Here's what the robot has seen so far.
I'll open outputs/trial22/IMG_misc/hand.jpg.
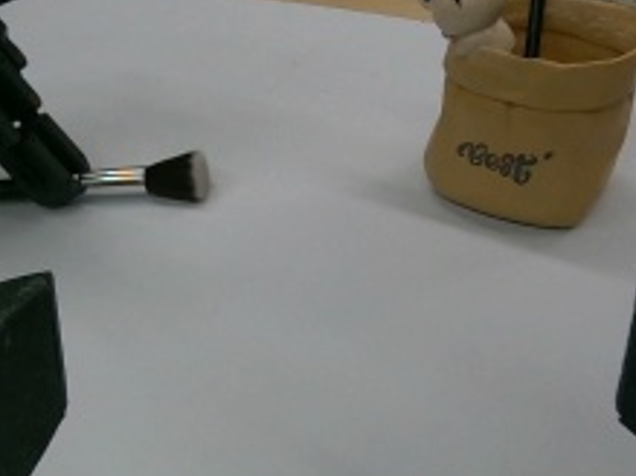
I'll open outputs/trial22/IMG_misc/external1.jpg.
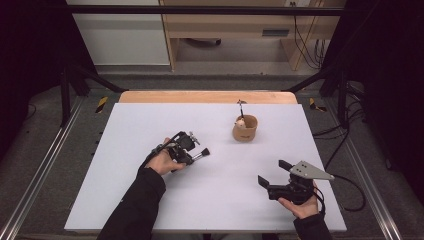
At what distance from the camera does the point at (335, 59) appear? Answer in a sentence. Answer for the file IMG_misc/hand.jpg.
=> It's 43.5 cm away.
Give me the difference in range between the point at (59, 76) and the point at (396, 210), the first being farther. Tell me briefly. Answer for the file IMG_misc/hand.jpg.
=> Roughly 16.0 cm.
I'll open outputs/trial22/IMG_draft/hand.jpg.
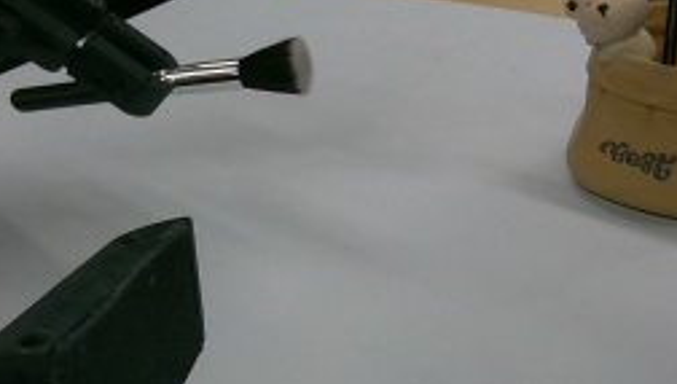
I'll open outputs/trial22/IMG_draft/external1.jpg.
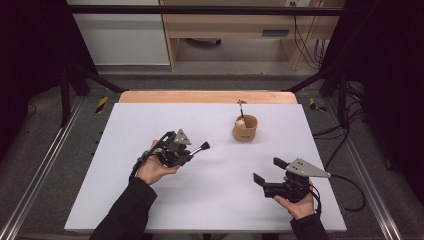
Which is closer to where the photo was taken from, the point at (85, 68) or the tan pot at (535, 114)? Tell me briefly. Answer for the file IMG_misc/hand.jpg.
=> Closer: the tan pot at (535, 114)
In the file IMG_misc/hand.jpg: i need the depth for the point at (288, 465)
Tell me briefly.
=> Somewhere near 19.9 cm.
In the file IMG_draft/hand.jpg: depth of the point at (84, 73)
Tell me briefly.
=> Approximately 26.7 cm.
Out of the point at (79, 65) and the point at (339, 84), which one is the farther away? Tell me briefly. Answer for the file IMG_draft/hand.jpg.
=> Looks like the point at (339, 84).
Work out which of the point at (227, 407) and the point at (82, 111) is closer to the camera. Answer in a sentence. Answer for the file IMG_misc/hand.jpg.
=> The nearer one is the point at (227, 407).
